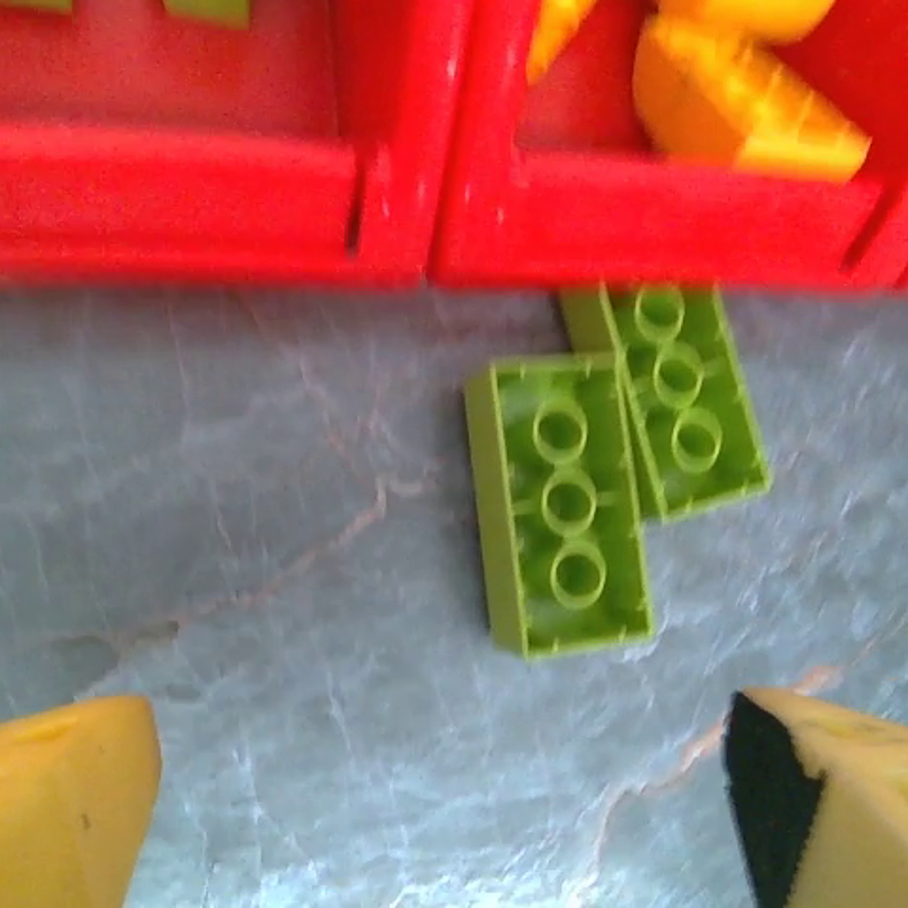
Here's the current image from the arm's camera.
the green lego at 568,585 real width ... 1.4 inches
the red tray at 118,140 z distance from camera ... 4.8 inches
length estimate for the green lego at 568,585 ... 2.5 inches
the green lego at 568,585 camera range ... 6.6 inches
